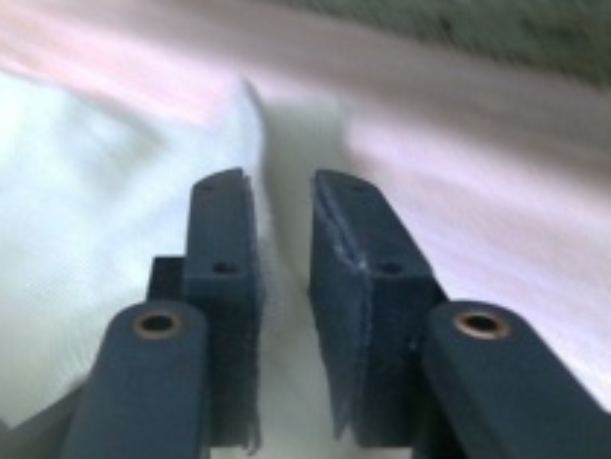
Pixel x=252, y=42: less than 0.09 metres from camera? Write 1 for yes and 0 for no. 0
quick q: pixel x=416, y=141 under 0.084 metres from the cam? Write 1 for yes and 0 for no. 0
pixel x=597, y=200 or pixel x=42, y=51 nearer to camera Pixel x=597, y=200
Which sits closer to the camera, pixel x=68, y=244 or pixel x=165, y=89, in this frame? Pixel x=68, y=244
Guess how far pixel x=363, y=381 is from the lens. 0.078 metres
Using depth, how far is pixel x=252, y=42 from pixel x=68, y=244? 0.079 metres
